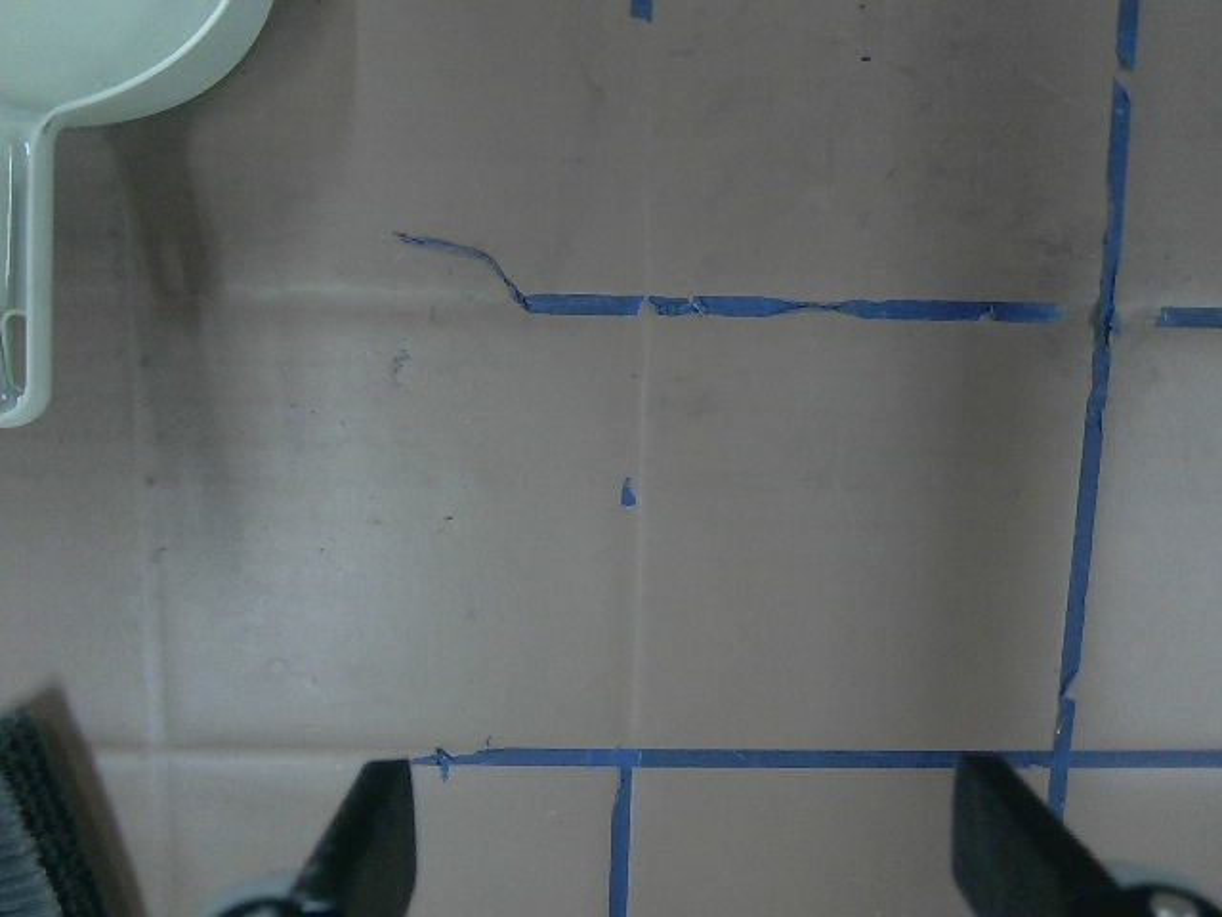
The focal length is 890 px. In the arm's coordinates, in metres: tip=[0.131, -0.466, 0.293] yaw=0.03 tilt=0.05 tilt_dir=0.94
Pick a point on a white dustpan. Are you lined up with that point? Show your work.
White dustpan: pixel (96, 62)
Going straight down, the gripper lands at: (624, 527)
Error right in the image ≈ -0.248 m
Error up in the image ≈ 0.232 m
Image right, in the arm's axes = (cos(yaw), sin(yaw)) = (cos(0.03), sin(0.03)) = (1.000, 0.030)
Image up, in the arm's axes = (-sin(yaw), cos(yaw)) = (-0.030, 1.000)
Move = error right × image right + error up × image up = -0.248 × (1.000, 0.030) + 0.232 × (-0.030, 1.000) = (-0.255, 0.225) m
New position = tip + move = (0.131, -0.466) + (-0.255, 0.225) = (-0.124, -0.241) m
Length of the move = √((-0.255)² + 0.225²) = 0.340 m
Lined up (within 0.02 m)? 0.340 ≥ 0.02, so no
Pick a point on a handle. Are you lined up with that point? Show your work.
Handle: pixel (27, 144)
Going straight down, the gripper lands at: (624, 527)
Error right in the image ≈ -0.246 m
Error up in the image ≈ 0.176 m
Image right, in the arm's axes = (cos(yaw), sin(yaw)) = (cos(0.03), sin(0.03)) = (1.000, 0.030)
Image up, in the arm's axes = (-sin(yaw), cos(yaw)) = (-0.030, 1.000)
Move = error right × image right + error up × image up = -0.246 × (1.000, 0.030) + 0.176 × (-0.030, 1.000) = (-0.251, 0.169) m
New position = tip + move = (0.131, -0.466) + (-0.251, 0.169) = (-0.120, -0.297) m
Length of the move = √((-0.251)² + 0.169²) = 0.303 m
Lined up (within 0.02 m)? 0.303 ≥ 0.02, so no
